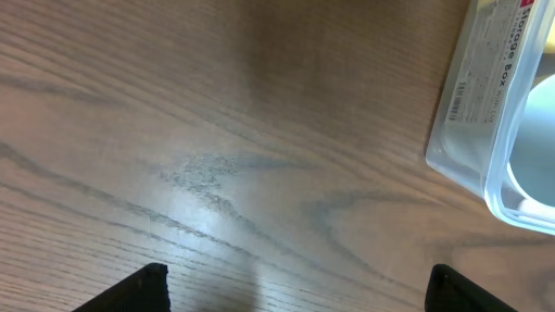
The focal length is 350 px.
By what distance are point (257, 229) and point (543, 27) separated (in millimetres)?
213

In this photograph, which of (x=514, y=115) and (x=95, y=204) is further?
(x=95, y=204)

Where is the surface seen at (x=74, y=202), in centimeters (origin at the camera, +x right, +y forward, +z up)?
(-14.6, 25.9, -3.4)

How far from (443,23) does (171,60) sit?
0.197 metres

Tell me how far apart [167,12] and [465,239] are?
0.934ft

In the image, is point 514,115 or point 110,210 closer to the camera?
point 514,115

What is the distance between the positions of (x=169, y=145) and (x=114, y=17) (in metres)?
0.092

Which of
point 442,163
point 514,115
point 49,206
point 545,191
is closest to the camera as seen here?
point 514,115

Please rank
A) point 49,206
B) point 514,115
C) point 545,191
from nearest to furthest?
point 514,115, point 545,191, point 49,206

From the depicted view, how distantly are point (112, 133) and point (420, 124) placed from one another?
225 millimetres

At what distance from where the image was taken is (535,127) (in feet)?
0.767

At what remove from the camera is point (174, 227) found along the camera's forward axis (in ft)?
0.872

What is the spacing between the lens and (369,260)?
28.0 centimetres

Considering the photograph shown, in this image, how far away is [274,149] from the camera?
10.25 inches

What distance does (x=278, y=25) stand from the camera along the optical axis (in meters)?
0.246

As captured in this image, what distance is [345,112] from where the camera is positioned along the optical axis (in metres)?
0.259

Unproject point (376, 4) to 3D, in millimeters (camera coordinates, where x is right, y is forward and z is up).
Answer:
(70, 247, 107)

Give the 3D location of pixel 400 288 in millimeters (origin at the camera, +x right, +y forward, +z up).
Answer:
(101, 285, -109)

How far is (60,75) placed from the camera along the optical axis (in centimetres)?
24.4

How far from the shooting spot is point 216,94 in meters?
0.251

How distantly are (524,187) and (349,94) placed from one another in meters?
0.125

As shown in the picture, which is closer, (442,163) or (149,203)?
(442,163)

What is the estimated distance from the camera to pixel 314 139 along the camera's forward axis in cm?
26.1
